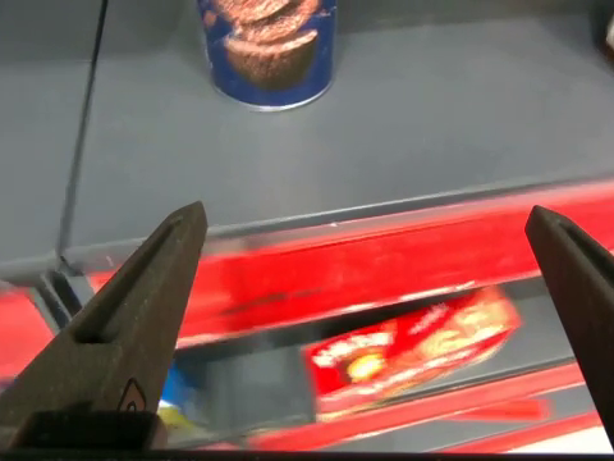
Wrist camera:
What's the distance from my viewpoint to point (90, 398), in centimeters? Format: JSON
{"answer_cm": 7}
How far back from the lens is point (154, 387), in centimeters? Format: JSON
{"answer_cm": 9}
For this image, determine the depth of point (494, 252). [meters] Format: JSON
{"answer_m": 0.19}
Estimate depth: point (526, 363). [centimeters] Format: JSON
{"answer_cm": 51}
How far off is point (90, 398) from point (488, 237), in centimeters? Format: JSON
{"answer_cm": 17}
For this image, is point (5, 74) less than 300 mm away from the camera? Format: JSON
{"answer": true}
